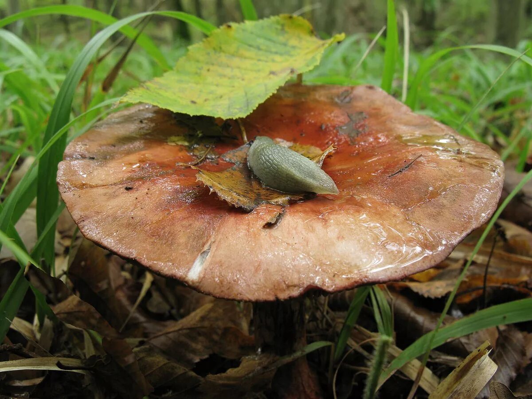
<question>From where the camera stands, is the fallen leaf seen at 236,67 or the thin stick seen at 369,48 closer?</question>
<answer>fallen leaf</answer>
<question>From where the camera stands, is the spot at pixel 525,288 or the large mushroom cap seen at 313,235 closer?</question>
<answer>large mushroom cap seen at 313,235</answer>
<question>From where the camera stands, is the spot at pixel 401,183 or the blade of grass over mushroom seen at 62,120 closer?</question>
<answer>spot at pixel 401,183</answer>
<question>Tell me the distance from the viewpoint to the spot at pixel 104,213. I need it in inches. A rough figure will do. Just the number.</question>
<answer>5</answer>
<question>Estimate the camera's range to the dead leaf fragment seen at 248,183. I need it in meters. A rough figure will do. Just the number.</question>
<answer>0.14</answer>
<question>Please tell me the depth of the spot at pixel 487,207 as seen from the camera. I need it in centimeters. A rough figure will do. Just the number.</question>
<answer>13</answer>
